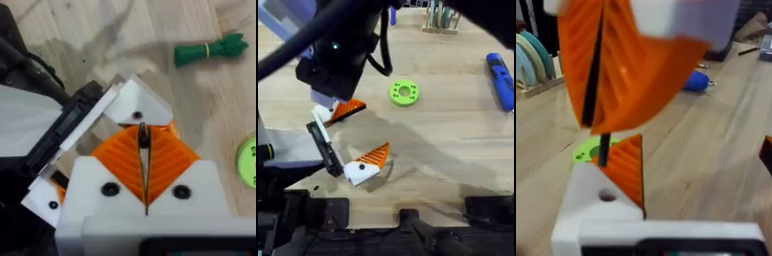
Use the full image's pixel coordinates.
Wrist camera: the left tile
The vegetable at (x=211, y=49) or pixel (x=180, y=228), farther from camera?
Answer: the vegetable at (x=211, y=49)
What's the depth of pixel (x=159, y=44) in this frame in millimeters? No need to be exact. Spell it out.
Answer: three hundred eighty-four millimetres
How far is pixel (x=7, y=138) from me, looking through this camera in millimeters? No need to be exact. Spell it out.
Answer: two hundred three millimetres
Estimate how far the vegetable at (x=211, y=49) lies from pixel (x=194, y=97) in the physical scene. I need it in millimeters. No need to be exact. Spell it out.
Answer: seventy-six millimetres
